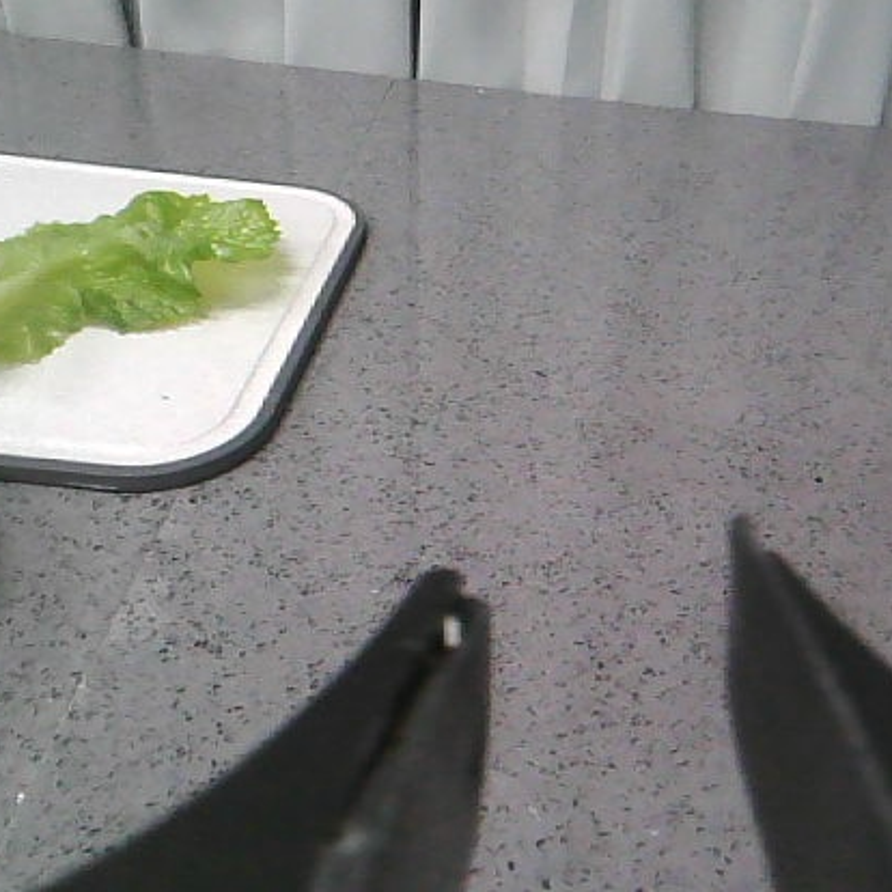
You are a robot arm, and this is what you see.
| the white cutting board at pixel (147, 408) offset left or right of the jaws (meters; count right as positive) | -0.171 |
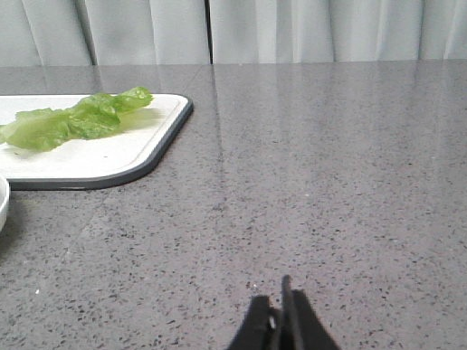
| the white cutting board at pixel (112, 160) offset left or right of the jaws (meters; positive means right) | -0.139 |
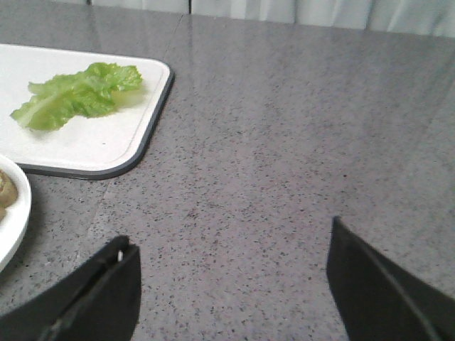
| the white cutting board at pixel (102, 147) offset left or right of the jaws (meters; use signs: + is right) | -0.134 |
